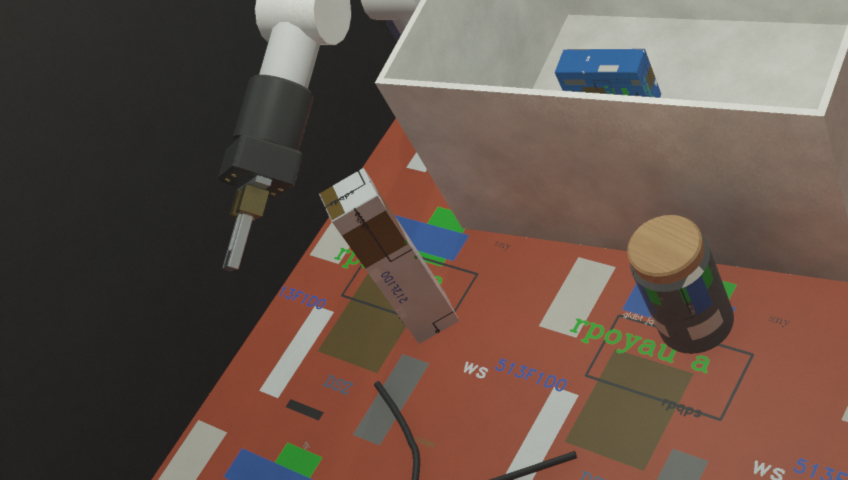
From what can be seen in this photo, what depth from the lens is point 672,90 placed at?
1328mm

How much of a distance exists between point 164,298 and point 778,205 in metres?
0.83

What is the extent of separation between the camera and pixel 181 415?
1698 mm

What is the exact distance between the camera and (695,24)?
1370 millimetres

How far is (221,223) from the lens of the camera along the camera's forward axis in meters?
1.68

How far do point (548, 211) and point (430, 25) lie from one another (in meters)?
0.21

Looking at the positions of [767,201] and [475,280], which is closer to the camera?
[767,201]

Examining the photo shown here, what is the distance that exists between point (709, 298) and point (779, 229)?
0.09 meters

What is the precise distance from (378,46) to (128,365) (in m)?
0.57

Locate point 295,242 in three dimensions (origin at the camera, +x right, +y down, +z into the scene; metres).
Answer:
(-0.176, 0.003, 1.798)

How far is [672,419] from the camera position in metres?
1.11

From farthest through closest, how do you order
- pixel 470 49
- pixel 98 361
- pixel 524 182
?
1. pixel 98 361
2. pixel 470 49
3. pixel 524 182

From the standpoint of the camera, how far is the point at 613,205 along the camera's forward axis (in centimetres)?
117.6

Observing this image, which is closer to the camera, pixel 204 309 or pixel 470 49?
pixel 470 49

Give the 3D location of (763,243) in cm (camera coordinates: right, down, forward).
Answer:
(29.1, 0.3, 112.8)

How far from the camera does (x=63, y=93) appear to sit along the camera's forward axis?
144.0 cm

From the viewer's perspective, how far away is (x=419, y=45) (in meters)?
1.21
